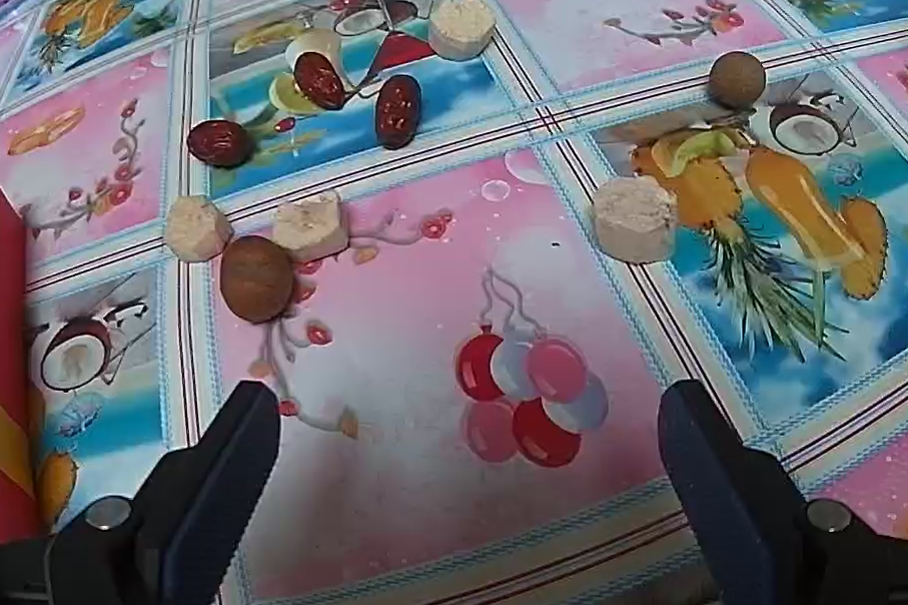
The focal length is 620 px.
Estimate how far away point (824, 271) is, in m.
0.179
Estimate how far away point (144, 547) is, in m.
0.065
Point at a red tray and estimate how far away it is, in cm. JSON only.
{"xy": [8, 334], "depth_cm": 17.6}
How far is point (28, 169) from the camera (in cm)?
25.5
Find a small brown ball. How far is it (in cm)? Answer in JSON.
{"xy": [736, 78], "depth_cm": 21.7}
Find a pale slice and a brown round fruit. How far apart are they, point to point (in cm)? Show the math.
Pale slice: at (308, 225), depth ≈ 19.5 cm
Brown round fruit: at (258, 278), depth ≈ 17.8 cm
Difference across the image ≈ 2.0 cm
Depth difference = 19.5 − 17.8 = 1.7 cm
Total distance = √(difference across the image² + depth difference²) = √(2.0² + 1.7²) = 2.6 cm
